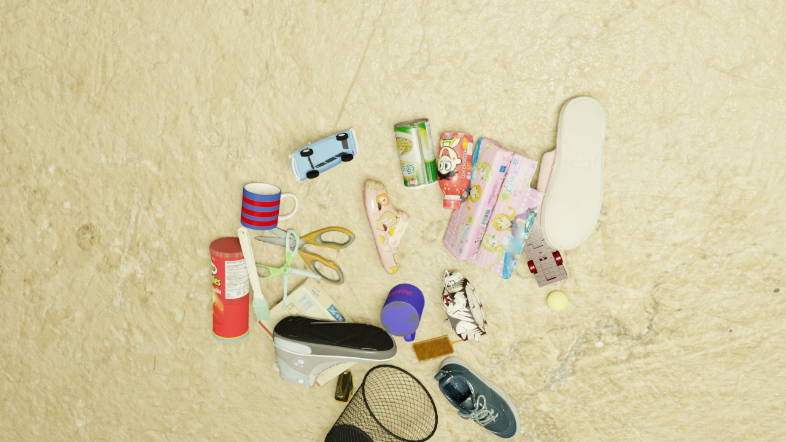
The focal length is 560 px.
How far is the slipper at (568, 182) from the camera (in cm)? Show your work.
Edges: (592, 97), (562, 250)
Actual size across the line of sight ≈ 27.8 cm
Size in the image = √((592 − 562)² + (250 − 97)²) = 156 px
Distance from the camera = focal length × actual size ÷ size in the image = 560 × 27.8 ÷ 156 = 99.8 cm
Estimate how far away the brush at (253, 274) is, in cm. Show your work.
Edges: (244, 227), (264, 321)
Actual size across the line of sight ≈ 20.0 cm
Size in the image = √((264 − 244)² + (321 − 227)²) = 96 px
Distance from the camera = focal length × actual size ÷ size in the image = 560 × 20.0 ÷ 96 = 116.7 cm
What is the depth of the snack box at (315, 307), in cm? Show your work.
Edges: (280, 300), (344, 370)
Actual size across the line of sight ≈ 20.7 cm
Size in the image = √((344 − 280)² + (370 − 300)²) = 95 px
Distance from the camera = focal length × actual size ÷ size in the image = 560 × 20.7 ÷ 95 = 122.0 cm
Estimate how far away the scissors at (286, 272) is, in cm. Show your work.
Edges: (284, 233), (320, 278)
Actual size across the line of sight ≈ 12.1 cm
Size in the image = √((320 − 284)² + (278 − 233)²) = 58 px
Distance from the camera = focal length × actual size ÷ size in the image = 560 × 12.1 ÷ 58 = 116.8 cm
